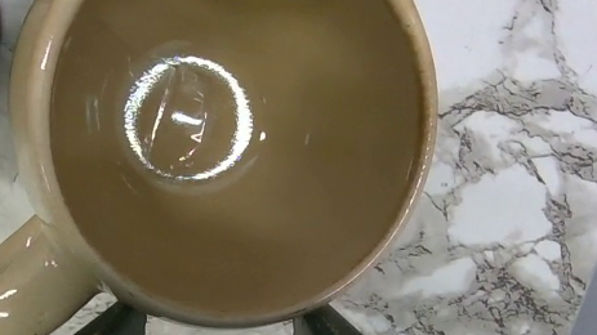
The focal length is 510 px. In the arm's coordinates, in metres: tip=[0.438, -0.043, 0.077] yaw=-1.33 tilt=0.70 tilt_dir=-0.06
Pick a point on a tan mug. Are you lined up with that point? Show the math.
Tan mug: pixel (223, 90)
Where the gripper would land if lowered straight down: (186, 255)
Offset right in the image ~ 0.005 m
Offset up in the image ~ 0.061 m
Image right, in the arm's axes = (cos(yaw), sin(yaw)) = (cos(-1.33), sin(-1.33)) = (0.238, -0.971)
Image up, in the arm's axes = (-sin(yaw), cos(yaw)) = (0.971, 0.238)
Move = offset right * image right + offset up * image up = 0.005 * (0.238, -0.971) + 0.061 * (0.971, 0.238) = (0.060, 0.010) m
Goal = tip + move = (0.438, -0.043) + (0.060, 0.010) = (0.498, -0.033) m
Length of the move = sqrt(0.060**2 + 0.010**2) = 0.061 m
Lined up (within 0.02 m)? 0.061 >= 0.02, so no
